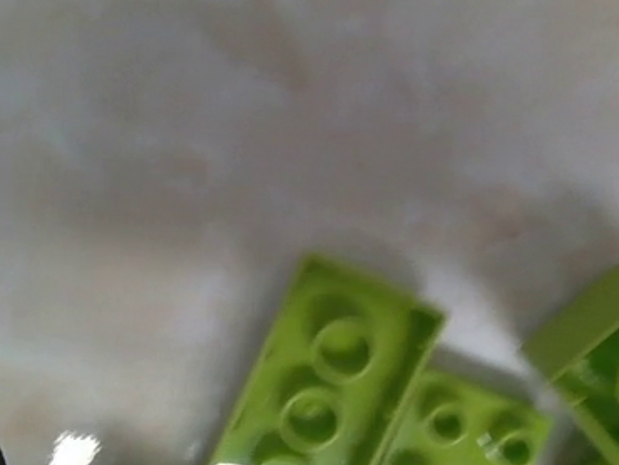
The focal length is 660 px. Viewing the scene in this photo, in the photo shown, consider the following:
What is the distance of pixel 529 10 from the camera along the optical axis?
0.456 feet

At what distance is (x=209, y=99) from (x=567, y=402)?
0.309ft

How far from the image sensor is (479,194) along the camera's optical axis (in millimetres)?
143

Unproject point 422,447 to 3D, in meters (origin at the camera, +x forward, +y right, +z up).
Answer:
(0.139, 0.024, -0.046)

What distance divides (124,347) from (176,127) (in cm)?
4.9

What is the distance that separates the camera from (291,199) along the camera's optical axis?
142 mm

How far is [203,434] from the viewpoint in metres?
0.147

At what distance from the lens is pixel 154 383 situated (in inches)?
5.74

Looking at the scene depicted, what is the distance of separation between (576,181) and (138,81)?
0.318 feet

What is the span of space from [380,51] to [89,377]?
9.5 cm

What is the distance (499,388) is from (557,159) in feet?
0.174

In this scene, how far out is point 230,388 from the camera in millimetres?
146

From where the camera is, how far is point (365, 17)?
138 millimetres

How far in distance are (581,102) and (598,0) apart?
0.022 metres

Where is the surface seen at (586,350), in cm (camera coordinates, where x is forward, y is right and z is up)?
(12.3, 5.2, -2.2)

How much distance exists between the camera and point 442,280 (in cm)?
14.5

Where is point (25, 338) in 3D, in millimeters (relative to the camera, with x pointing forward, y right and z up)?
(144, -62, -23)

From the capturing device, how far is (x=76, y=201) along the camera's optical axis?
141 millimetres
